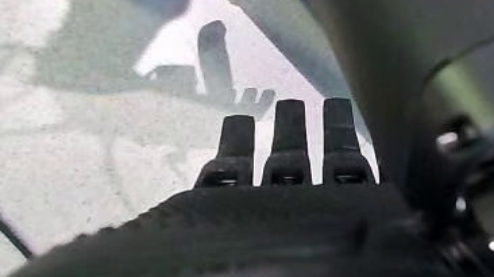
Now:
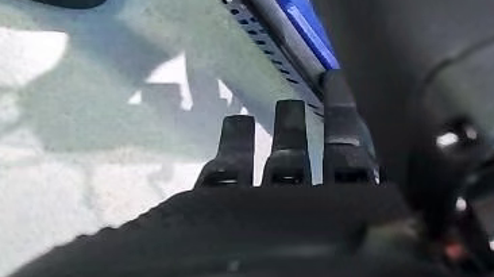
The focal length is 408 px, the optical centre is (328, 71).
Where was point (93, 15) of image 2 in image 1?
out of view
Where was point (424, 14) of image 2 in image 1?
on the gripper
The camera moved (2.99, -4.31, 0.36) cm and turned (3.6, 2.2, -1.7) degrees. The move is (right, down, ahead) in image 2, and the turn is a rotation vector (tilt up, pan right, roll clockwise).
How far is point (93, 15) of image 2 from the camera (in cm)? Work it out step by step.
In image 1: out of view, so can't triangulate
Depth by eye ≈ 47.7 cm
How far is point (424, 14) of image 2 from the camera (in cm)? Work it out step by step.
In image 1: it moves with the camera, so can't triangulate
Depth by eye ≈ 6.0 cm
